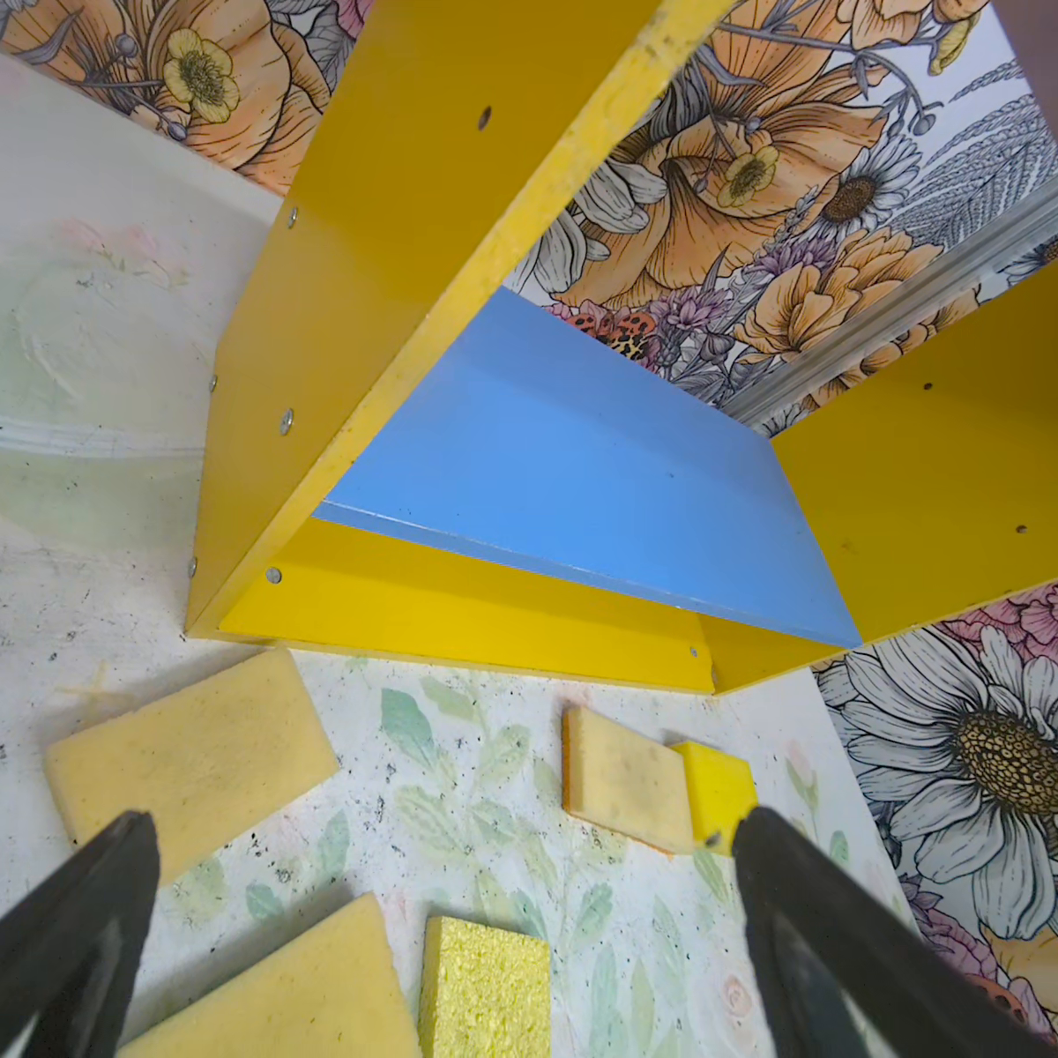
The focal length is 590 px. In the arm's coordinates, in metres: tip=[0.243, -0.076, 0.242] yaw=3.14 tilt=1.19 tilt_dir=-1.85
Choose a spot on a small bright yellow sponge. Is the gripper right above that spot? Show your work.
Small bright yellow sponge: pixel (485, 1001)
Spot straight below the gripper: (125, 937)
Error right in the image ~ 0.178 m
Error up in the image ~ -0.023 m
Image right, in the arm's axes = (cos(yaw), sin(yaw)) = (cos(3.14), sin(3.14)) = (-1.000, 0.002)
Image up, in the arm's axes = (-sin(yaw), cos(yaw)) = (-0.002, -1.000)
Move = error right * image right + error up * image up = 0.178 * (-1.000, 0.002) + (-0.023) * (-0.002, -1.000) = (-0.178, 0.023) m
Goal = tip + move = (0.243, -0.076) + (-0.178, 0.023) = (0.065, -0.053) m
Length of the move = sqrt((-0.178)**2 + 0.023**2) = 0.179 m
Lined up (within 0.02 m)? 0.179 >= 0.02, so no
